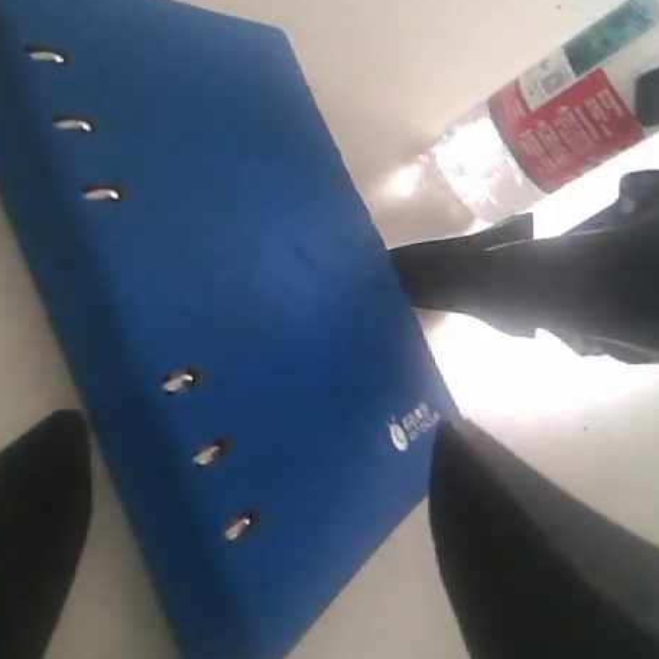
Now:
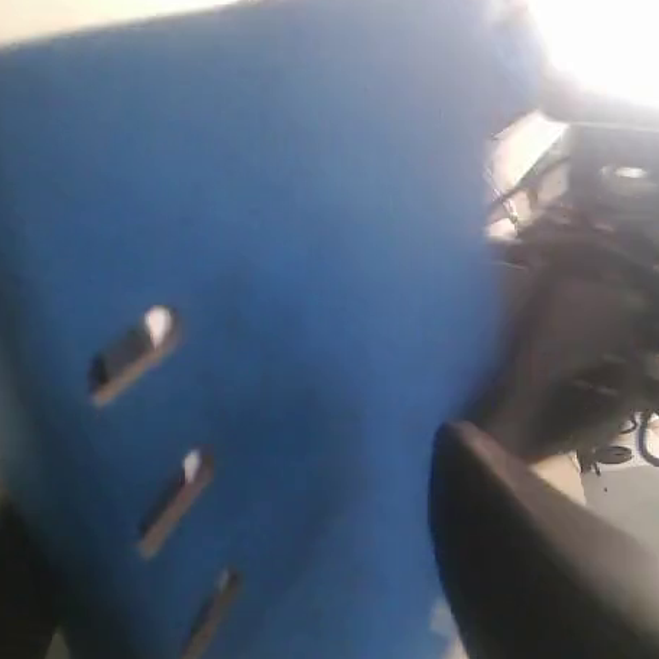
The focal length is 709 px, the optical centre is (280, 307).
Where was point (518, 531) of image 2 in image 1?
on the gripper
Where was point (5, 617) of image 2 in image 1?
on the gripper
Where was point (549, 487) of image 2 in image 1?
on the gripper
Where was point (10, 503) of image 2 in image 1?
on the gripper
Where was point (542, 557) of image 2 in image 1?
on the gripper
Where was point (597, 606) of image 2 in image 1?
on the gripper
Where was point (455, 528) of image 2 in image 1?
on the gripper
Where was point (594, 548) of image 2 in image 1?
on the gripper
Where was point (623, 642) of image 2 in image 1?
on the gripper
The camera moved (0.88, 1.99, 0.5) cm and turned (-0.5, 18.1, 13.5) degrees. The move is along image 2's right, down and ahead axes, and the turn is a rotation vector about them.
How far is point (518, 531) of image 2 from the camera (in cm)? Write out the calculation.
Same point in image 1: it moves with the camera, so can't triangulate
Depth: about 8.8 cm
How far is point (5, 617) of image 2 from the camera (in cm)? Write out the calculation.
Same point in image 1: it moves with the camera, so can't triangulate
Depth: about 8.1 cm
